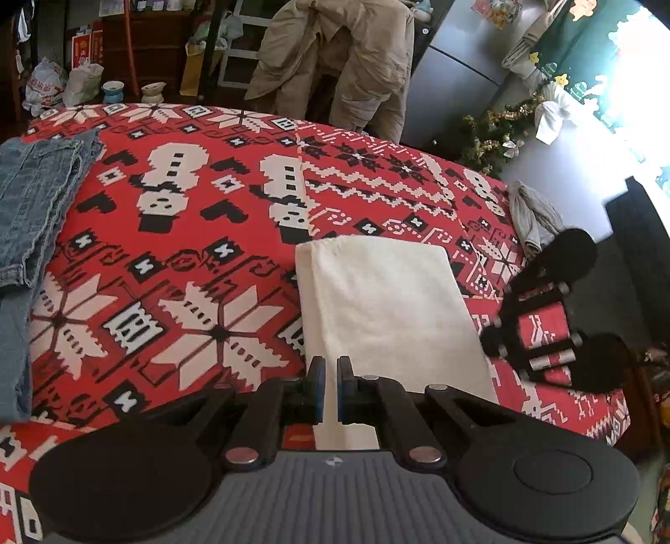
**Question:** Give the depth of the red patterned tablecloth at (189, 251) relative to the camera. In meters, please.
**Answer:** 0.235 m

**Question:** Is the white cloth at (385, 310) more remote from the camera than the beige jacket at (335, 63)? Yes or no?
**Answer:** No

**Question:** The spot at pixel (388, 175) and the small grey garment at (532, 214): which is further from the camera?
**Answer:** The small grey garment at (532, 214)

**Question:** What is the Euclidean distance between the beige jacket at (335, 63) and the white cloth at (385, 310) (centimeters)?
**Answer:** 101.3 cm

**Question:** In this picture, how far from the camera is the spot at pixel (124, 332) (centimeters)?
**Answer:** 18.0 cm

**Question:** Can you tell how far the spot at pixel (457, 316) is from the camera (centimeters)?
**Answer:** 23.3 cm

